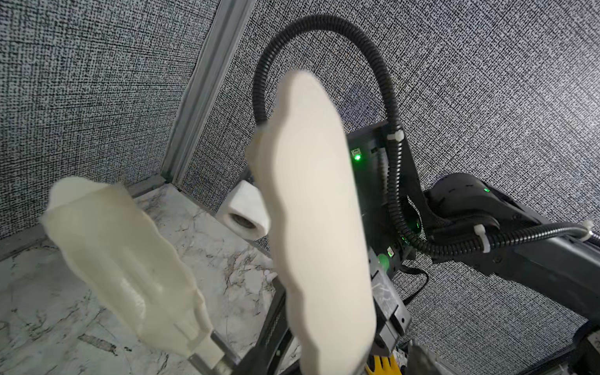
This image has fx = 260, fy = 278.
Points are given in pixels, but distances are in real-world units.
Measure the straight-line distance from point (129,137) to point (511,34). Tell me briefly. Looks like 65 cm.
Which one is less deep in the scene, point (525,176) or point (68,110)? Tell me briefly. Looks like point (68,110).
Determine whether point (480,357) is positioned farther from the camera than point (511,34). yes
